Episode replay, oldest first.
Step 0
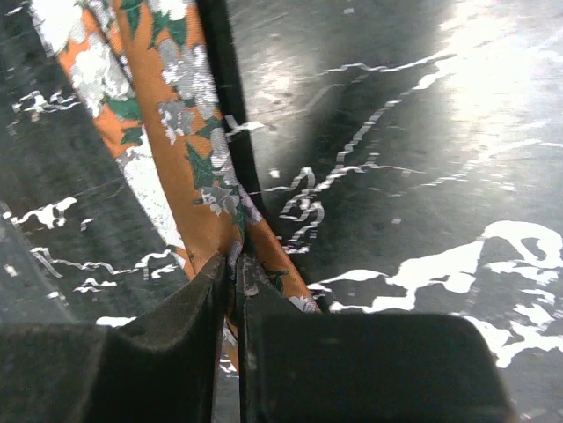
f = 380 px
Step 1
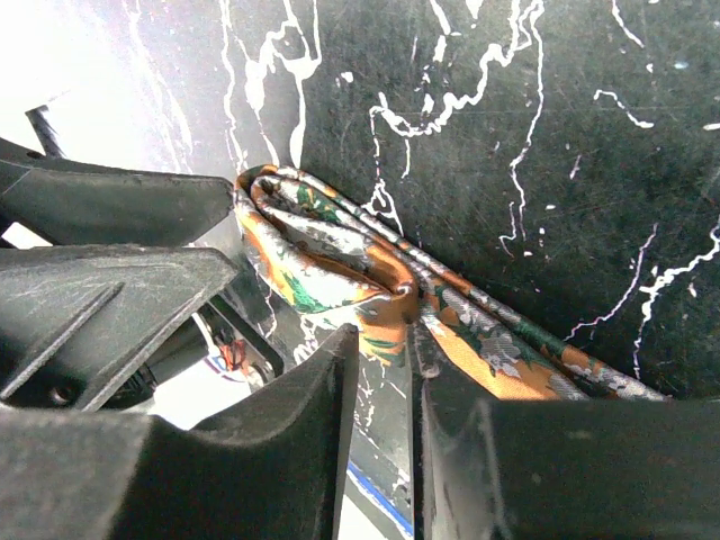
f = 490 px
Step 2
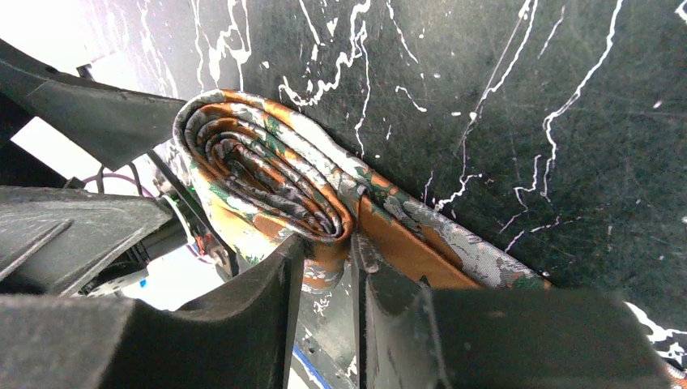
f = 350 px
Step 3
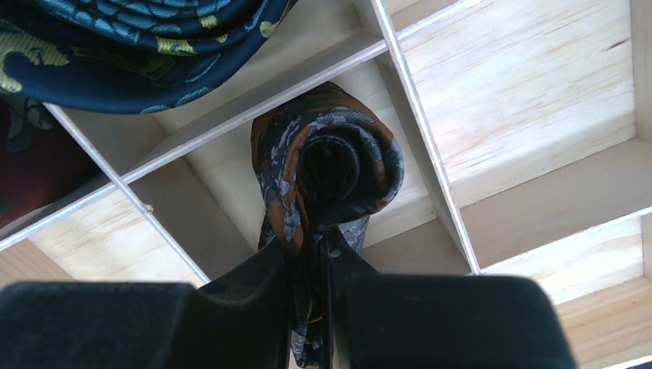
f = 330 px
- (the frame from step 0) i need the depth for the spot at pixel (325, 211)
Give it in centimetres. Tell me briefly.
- Approximately 13.7 centimetres.
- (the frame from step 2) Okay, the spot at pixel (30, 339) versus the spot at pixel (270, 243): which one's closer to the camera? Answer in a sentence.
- The spot at pixel (30, 339) is closer.
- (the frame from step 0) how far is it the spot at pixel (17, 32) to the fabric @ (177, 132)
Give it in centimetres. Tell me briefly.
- About 7.8 centimetres apart.
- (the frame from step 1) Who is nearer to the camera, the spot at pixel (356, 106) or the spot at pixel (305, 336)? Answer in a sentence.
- The spot at pixel (356, 106) is nearer the lens.
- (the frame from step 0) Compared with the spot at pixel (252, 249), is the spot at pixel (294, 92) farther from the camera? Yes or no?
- No
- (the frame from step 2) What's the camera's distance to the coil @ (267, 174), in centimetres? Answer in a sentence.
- I'd say 16.7 centimetres.
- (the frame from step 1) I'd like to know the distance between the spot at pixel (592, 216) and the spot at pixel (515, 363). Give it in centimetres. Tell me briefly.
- Around 4.7 centimetres, point to point.
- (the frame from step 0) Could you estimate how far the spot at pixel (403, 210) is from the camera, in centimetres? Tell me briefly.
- 13.0 centimetres, roughly.
